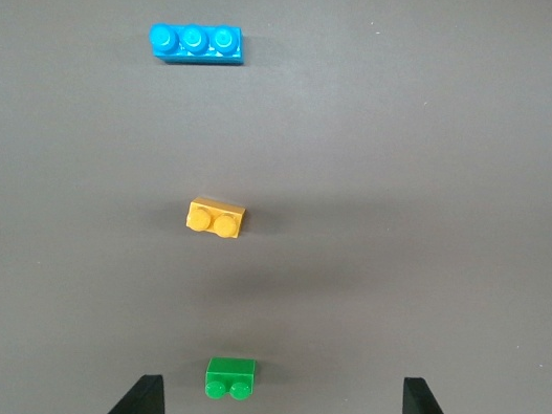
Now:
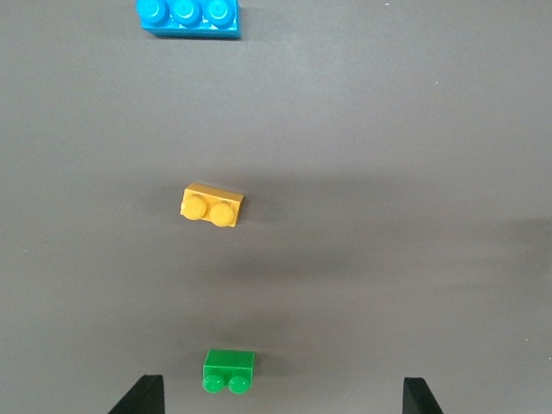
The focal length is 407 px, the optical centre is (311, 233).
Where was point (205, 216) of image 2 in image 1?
[210, 228]
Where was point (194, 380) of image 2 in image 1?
[196, 387]
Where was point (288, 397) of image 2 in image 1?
[288, 405]
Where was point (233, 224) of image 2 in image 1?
[235, 235]
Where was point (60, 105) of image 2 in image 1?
[76, 125]
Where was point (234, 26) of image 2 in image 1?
[237, 53]
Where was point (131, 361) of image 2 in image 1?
[136, 368]
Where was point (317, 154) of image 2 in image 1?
[315, 170]
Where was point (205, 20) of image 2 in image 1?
[212, 48]
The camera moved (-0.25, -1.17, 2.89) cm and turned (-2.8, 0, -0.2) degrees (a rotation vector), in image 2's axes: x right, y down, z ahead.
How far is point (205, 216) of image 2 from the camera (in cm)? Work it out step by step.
In image 1: (210, 228)
Lens distortion: small
Without the rotation = (210, 228) rotated by (2.8, 0, 0.2) degrees = (210, 208)
Shift in y = 208 - 216 = -8 px, too small to triangulate
Estimated depth ≈ 45.4 cm
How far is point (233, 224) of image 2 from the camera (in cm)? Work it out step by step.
In image 1: (235, 235)
Lens distortion: small
Without the rotation = (235, 235) rotated by (2.8, 0, 0.2) degrees = (235, 215)
Shift in y = 215 - 224 = -9 px, too small to triangulate
Estimated depth ≈ 46.2 cm
